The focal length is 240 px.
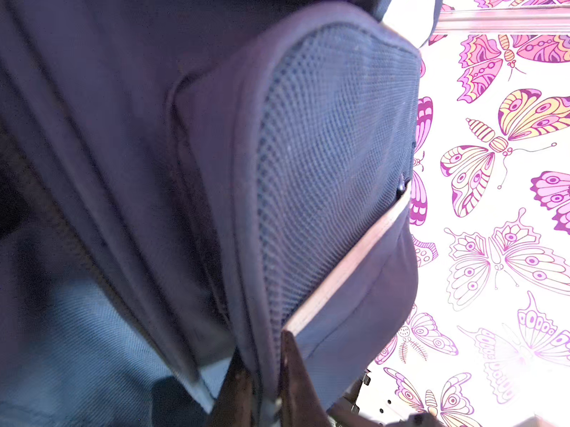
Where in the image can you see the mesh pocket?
(327, 166)

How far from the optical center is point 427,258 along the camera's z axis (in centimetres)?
69.6

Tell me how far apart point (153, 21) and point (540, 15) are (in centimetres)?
87.4

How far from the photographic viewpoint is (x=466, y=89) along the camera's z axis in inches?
25.73

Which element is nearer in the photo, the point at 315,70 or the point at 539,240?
the point at 315,70

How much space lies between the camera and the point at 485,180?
2.094 ft

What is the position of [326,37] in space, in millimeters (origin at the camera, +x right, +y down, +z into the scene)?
(11, -44, 63)

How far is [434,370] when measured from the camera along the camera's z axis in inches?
27.24

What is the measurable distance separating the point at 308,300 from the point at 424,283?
0.721 m

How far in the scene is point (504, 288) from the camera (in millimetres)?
625

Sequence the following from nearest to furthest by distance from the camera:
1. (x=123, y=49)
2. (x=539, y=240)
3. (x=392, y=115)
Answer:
1. (x=123, y=49)
2. (x=392, y=115)
3. (x=539, y=240)

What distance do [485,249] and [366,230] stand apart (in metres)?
0.671

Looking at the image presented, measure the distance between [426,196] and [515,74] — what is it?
31.9 centimetres

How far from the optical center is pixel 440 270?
0.683m

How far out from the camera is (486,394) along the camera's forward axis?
0.643m

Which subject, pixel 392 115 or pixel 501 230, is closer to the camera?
pixel 392 115

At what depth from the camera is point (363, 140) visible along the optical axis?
106 millimetres

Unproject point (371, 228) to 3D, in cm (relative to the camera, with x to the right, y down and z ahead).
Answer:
(5.2, 0.8, 15.2)
